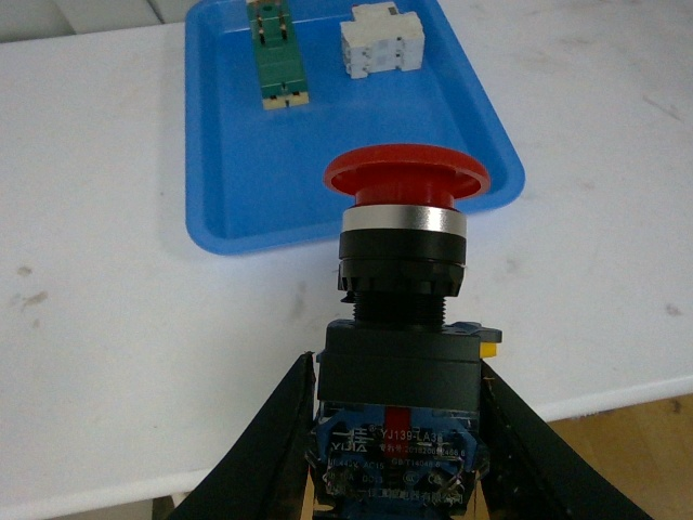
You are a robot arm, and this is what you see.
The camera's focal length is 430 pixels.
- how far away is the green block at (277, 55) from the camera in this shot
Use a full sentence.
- From where the picture was taken, the green block at (277, 55) is about 0.405 m away.
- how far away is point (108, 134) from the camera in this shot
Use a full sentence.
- From where the picture was taken, point (108, 134) is about 0.404 m away.
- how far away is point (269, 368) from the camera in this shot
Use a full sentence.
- From where the picture was taken, point (269, 368) is about 0.295 m away.
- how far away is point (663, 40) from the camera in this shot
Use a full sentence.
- From where the picture was taken, point (663, 40) is about 0.459 m away.
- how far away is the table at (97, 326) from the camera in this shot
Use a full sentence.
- From where the picture was taken, the table at (97, 326) is about 0.313 m away.
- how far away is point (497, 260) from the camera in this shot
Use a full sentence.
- From where the picture was taken, point (497, 260) is about 0.332 m away.
